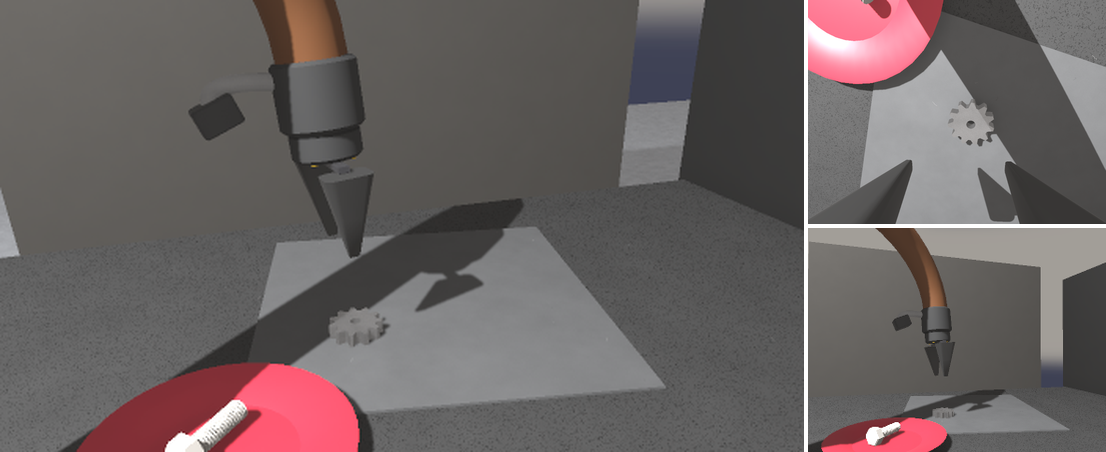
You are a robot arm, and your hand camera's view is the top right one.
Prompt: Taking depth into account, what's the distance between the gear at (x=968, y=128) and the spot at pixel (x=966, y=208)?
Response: 0.134 meters.

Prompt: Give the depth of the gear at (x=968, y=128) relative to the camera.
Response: 0.211 meters.

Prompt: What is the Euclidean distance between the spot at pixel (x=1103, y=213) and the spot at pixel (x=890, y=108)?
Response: 0.302 meters.

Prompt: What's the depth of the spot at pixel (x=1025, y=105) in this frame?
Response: 0.208 meters.

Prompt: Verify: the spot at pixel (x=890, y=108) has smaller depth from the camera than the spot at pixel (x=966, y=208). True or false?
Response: True.

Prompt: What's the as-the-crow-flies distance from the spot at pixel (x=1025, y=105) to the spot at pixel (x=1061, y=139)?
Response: 0.060 meters.

